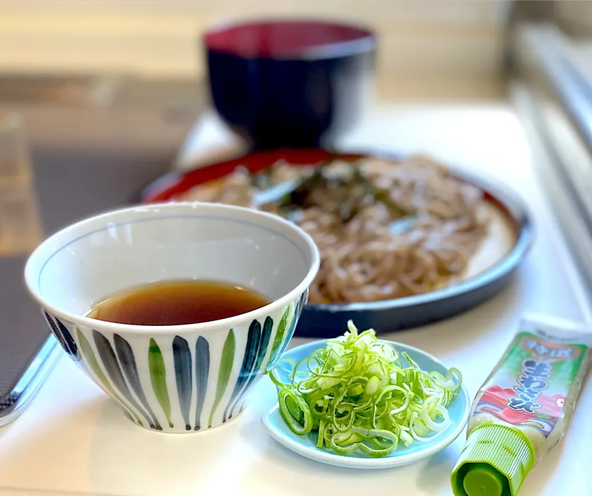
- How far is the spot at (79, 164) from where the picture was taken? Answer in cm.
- 80.1 centimetres
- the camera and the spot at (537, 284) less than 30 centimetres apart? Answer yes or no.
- no
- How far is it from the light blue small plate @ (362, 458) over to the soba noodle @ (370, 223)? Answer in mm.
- 206 millimetres
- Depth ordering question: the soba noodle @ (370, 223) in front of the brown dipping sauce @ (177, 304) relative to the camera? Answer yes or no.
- no
